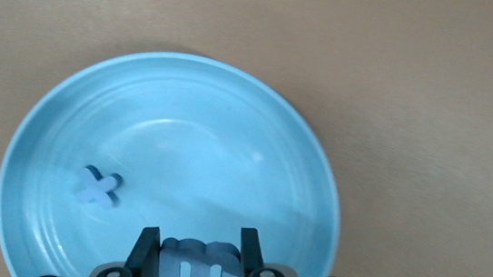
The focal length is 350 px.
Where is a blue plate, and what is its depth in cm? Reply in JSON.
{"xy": [214, 157], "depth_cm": 21.7}
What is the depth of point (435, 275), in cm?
23.7
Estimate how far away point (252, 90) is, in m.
0.193
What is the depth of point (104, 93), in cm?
20.4
